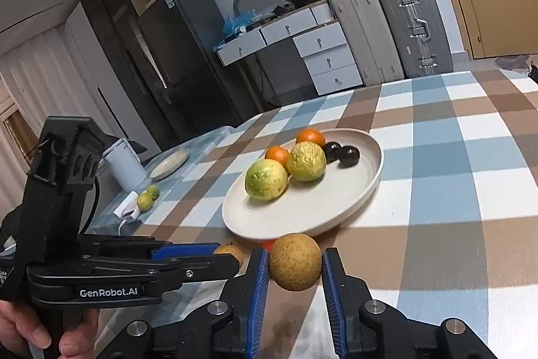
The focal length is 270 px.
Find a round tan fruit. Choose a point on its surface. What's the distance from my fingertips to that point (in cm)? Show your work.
Where the fingertips would meet: pixel (296, 265), depth ≈ 12.9 cm
Round tan fruit: pixel (294, 256), depth ≈ 11.8 cm
Ahead = object depth - fingertip depth = 11.8 - 12.9 = -1.1 cm
Right of the fingertips ≈ -0.1 cm
Down from the fingertips ≈ -0.7 cm
Total distance = √(ahead² + right² + down²) = √((-1.1)² + (-0.1)² + (-0.7)²) = 1.3 cm
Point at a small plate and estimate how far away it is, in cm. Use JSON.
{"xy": [173, 162], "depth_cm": 99.7}
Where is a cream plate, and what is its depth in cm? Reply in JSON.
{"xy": [314, 207], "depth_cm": 28.1}
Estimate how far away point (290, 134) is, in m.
0.491
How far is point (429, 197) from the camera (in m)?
0.226
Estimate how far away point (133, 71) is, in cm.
225.3
